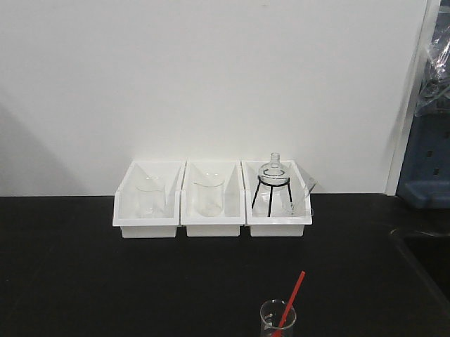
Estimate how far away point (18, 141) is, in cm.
96.5
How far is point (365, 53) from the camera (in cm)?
89.8
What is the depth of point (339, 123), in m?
0.969
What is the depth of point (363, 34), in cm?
87.6
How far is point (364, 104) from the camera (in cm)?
95.3
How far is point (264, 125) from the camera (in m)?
0.965
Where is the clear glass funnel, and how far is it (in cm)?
(301, 185), 88.5 cm
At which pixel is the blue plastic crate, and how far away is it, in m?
(424, 182), 1.006 m
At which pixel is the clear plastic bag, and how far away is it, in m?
(433, 99), 0.842 m
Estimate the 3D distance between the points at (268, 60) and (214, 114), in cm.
20.4
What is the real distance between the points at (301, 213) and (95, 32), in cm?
67.9
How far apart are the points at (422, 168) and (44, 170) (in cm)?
109.7
